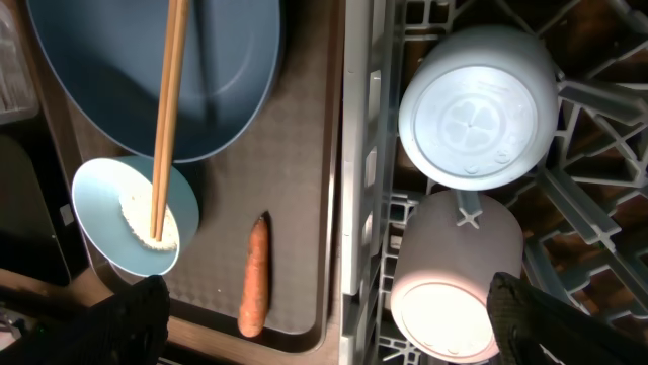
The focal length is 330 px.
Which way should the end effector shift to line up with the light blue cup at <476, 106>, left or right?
right

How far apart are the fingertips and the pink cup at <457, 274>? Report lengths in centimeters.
8.8

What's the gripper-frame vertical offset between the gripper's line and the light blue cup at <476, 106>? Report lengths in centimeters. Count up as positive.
4.1

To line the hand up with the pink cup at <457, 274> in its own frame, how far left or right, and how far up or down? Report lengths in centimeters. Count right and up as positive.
[6.4, -3.3]

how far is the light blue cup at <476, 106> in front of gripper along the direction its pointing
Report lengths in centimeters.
7.2

